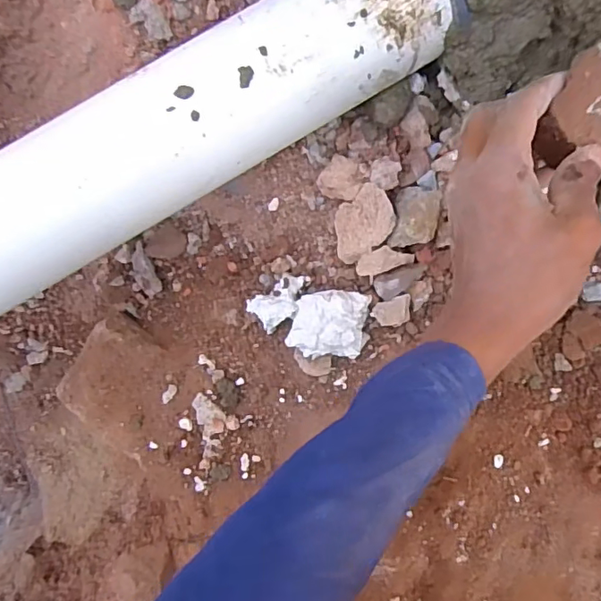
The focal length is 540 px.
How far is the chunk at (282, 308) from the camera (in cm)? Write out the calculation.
Edge pixels: (257, 318), (310, 278)
Real size ≈ 5.4 cm
Apparent size = √((310 - 257)² + (318 - 278)²) = 66 px
Distance from the camera = focal length · real size / apparent size = 540 · 5.4 / 66 = 44.2 cm
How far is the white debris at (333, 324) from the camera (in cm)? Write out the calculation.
Edge pixels: (284, 342), (364, 342)
Real size ≈ 6.3 cm
Apparent size = 364 - 284 = 80 px
Distance from the camera = focal length · real size / apparent size = 540 · 6.3 / 80 = 42.5 cm
